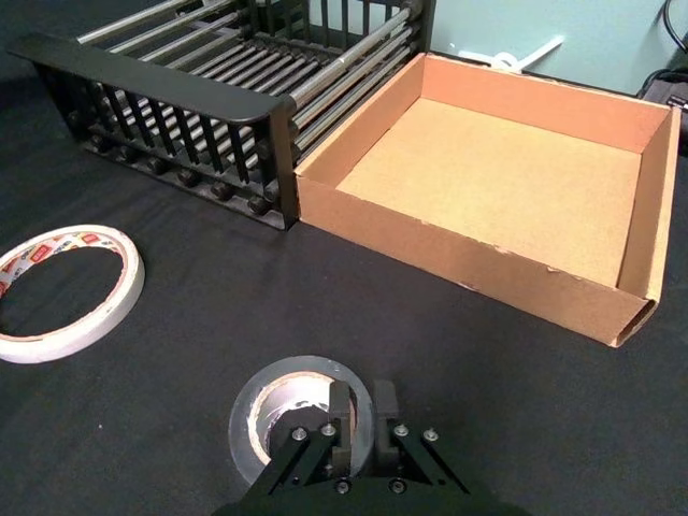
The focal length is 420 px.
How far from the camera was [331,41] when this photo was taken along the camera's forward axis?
431 millimetres

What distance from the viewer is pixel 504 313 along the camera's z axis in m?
0.232

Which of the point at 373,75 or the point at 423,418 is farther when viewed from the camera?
the point at 373,75

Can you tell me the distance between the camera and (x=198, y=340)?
0.741 ft

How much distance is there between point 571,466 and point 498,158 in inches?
8.91

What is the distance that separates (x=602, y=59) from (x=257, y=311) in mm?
392

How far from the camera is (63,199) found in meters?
0.309

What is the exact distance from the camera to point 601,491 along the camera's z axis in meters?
0.172

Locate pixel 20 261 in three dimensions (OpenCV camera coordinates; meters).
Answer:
(-0.202, -0.002, 0.260)

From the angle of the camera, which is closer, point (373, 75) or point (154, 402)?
point (154, 402)

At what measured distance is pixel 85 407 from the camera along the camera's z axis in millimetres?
202

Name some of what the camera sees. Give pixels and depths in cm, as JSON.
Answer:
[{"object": "silver tape", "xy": [282, 418], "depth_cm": 18.3}, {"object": "brown box", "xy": [464, 262], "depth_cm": 23.2}]

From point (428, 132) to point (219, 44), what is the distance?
24.2cm

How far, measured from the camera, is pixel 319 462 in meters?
0.143

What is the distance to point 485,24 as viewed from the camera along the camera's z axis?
16.84 inches

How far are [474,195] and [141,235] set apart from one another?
230mm

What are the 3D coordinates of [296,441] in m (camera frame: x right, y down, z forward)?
(-0.018, 0.062, 0.148)
